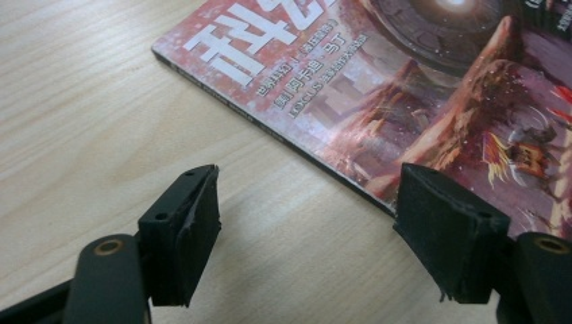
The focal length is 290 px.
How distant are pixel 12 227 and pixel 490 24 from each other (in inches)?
9.06

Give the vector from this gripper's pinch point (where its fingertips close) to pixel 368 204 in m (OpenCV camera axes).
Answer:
(0.023, 0.009, 0.000)

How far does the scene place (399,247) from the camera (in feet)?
0.35

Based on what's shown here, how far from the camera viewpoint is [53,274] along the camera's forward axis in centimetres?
10.4

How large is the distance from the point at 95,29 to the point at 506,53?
8.29 inches

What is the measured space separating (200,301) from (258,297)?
2.0 cm

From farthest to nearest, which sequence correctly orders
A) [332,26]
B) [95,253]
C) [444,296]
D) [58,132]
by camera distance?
1. [332,26]
2. [58,132]
3. [444,296]
4. [95,253]

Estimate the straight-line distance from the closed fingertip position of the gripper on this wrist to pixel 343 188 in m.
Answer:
0.01

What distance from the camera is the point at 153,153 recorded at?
12.5 cm

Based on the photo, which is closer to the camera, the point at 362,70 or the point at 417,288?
the point at 417,288

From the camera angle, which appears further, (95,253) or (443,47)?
(443,47)

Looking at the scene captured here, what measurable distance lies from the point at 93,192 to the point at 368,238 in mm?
110

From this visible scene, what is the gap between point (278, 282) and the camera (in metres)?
0.10

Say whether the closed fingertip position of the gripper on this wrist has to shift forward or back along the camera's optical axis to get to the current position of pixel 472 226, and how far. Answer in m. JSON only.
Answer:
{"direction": "back", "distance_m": 0.050}

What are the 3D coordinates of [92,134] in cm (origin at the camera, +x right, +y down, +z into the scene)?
(-8.6, -1.2, 12.9)

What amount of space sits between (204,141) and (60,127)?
67mm

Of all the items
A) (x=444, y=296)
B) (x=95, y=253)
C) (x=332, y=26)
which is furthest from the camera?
(x=332, y=26)

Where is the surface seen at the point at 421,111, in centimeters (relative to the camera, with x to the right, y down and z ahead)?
(5.9, -2.2, 12.7)

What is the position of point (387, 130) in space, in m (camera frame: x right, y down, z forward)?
(0.043, -0.014, 0.125)

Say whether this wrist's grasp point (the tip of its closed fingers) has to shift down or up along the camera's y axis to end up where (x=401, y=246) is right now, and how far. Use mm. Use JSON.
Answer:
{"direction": "down", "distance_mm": 23}

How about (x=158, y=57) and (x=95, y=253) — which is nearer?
(x=95, y=253)

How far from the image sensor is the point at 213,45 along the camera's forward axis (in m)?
0.15

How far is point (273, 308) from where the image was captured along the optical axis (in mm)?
99

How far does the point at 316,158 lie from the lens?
0.12 m

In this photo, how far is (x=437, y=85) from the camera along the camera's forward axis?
0.13 m

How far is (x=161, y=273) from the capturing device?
0.07 meters

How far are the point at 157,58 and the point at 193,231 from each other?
111mm
